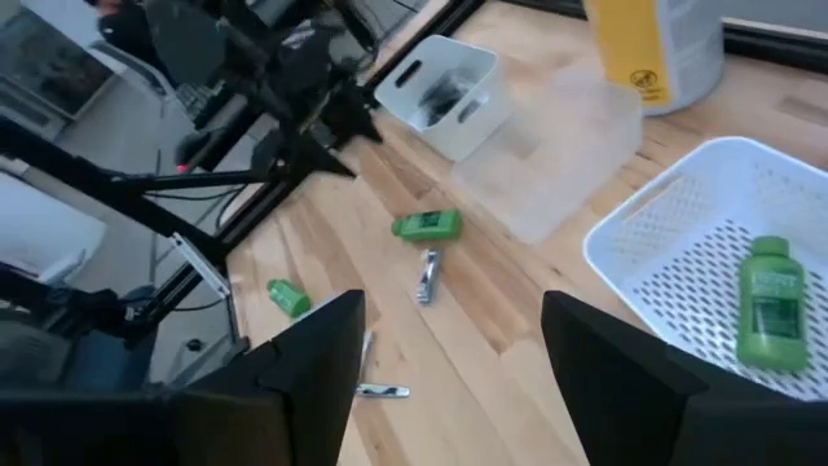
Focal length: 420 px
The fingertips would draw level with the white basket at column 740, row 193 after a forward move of 24.0 cm.
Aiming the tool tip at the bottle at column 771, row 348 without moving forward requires 23.7 cm to the right and 11.8 cm down.
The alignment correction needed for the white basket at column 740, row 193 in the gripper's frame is 26.2 cm to the right and 3.2 cm down.
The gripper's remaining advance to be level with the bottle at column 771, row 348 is 14.5 cm.
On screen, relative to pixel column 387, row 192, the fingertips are lower.
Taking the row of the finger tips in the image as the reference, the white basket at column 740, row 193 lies above it.
